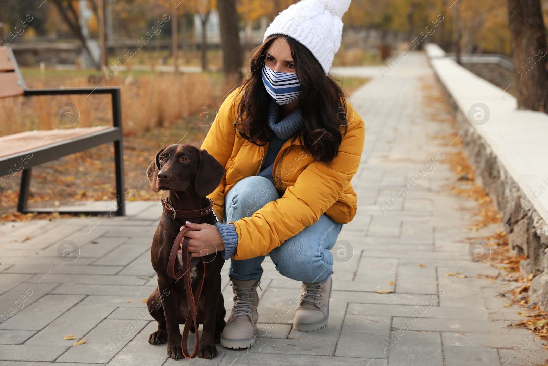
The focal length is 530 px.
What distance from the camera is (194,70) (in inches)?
827

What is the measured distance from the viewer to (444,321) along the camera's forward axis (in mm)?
2881

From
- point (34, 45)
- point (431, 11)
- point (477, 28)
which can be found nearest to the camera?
point (34, 45)

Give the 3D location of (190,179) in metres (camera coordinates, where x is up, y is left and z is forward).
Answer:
(0.02, 0.35, 2.27)

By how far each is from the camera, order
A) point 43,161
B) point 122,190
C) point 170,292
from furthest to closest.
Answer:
point 122,190
point 43,161
point 170,292

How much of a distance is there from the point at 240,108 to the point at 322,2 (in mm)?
658

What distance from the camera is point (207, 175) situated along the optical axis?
7.48ft

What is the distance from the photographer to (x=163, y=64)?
24453 millimetres

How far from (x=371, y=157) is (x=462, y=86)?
4149mm

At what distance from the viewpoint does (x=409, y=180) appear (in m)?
6.00

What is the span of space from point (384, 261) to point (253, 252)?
5.44 feet

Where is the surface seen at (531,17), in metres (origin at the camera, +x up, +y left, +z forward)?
(2.15, -3.35, 6.96)

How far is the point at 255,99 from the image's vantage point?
270 centimetres

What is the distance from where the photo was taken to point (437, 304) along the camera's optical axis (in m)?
3.09

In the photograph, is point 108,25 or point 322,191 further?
point 108,25

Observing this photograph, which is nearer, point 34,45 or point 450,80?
point 450,80

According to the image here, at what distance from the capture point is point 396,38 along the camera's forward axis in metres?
61.4

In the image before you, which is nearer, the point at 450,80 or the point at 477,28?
the point at 450,80

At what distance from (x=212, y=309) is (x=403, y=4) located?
43886mm

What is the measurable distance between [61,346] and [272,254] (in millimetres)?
1131

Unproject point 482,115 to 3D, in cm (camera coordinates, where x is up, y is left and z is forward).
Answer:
(83, -257, 660)

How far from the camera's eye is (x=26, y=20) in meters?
8.18

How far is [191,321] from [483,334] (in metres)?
1.48
